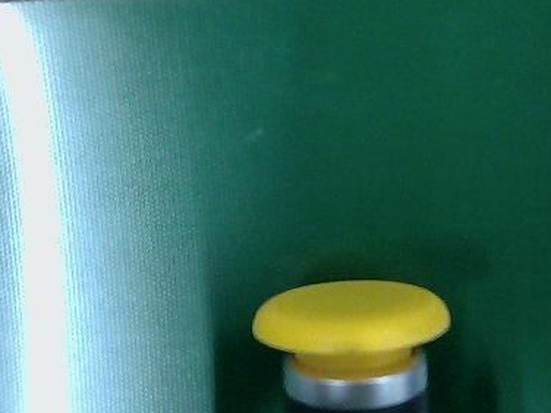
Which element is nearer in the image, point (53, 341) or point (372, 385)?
point (372, 385)

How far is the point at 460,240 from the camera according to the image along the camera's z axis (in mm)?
147

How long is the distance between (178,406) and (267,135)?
65 mm

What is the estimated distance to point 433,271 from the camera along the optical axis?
0.15m

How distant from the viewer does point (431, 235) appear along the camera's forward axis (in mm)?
148

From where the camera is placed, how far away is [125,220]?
0.15 metres

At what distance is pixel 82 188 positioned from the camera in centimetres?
15.5

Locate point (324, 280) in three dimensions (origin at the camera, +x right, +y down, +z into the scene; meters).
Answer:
(0.011, 0.016, 0.151)

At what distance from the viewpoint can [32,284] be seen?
0.16 metres

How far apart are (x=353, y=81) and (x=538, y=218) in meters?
0.05

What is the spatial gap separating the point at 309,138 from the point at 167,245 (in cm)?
4.0

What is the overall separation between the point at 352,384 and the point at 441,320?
0.02 m

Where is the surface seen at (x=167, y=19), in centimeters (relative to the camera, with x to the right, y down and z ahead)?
(-2.3, -4.0, 14.8)

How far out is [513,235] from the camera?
0.15 m

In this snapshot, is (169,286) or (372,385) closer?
(372,385)

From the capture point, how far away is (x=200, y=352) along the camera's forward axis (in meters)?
0.16

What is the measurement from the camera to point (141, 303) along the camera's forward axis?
157 mm

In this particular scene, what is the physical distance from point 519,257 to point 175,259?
76 mm

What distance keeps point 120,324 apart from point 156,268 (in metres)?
0.01

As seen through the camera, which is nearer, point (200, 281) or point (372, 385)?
point (372, 385)

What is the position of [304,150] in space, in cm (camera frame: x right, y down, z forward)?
(0.6, -1.2, 14.9)
